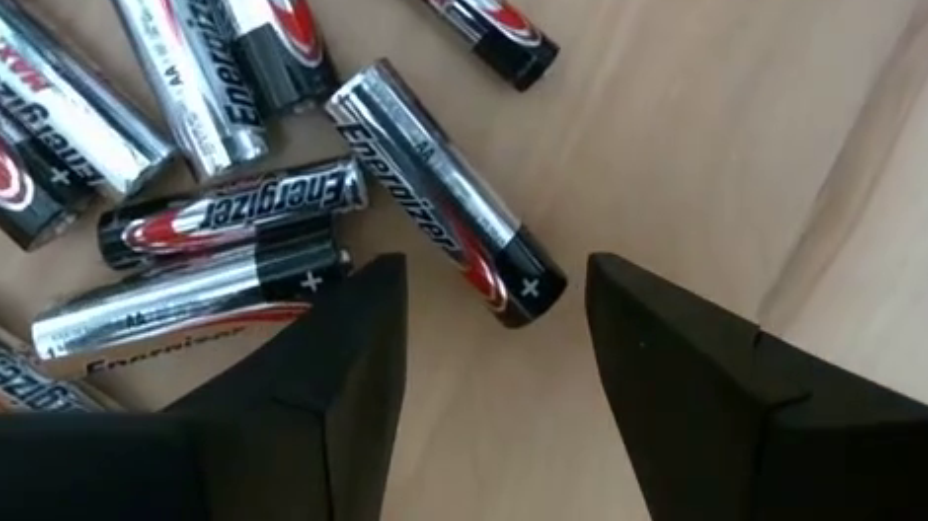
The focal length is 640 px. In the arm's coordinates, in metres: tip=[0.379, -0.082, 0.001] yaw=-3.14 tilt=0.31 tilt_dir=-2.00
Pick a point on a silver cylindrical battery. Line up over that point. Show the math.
Silver cylindrical battery: at (415, 160)
Where the gripper would land: (499, 286)
Gap right in the image ~ -0.015 m
Gap up in the image ~ 0.021 m
Image right, in the arm's axes = (cos(yaw), sin(yaw)) = (cos(-3.14), sin(-3.14)) = (-1.000, -0.002)
Image up, in the arm's axes = (-sin(yaw), cos(yaw)) = (0.002, -1.000)
Move = gap right * image right + gap up * image up = -0.015 * (-1.000, -0.002) + 0.021 * (0.002, -1.000) = (0.015, -0.021) m
Goal = tip + move = (0.379, -0.082) + (0.015, -0.021) = (0.394, -0.103) m
Length of the move = sqrt(0.015**2 + (-0.021)**2) = 0.026 m
Already lined up (within 0.02 m)? 0.026 >= 0.02, so no
